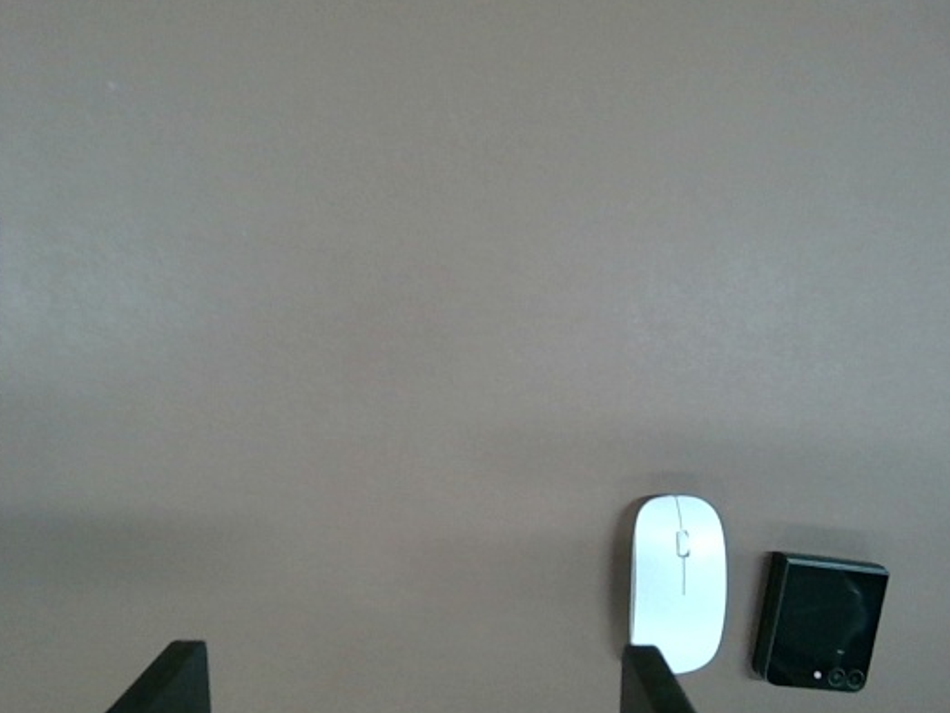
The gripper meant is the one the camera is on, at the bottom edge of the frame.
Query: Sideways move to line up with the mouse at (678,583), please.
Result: 14.0 centimeters right
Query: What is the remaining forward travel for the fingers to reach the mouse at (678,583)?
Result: around 24.6 centimeters
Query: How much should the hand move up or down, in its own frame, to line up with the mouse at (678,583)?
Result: 5.7 centimeters down
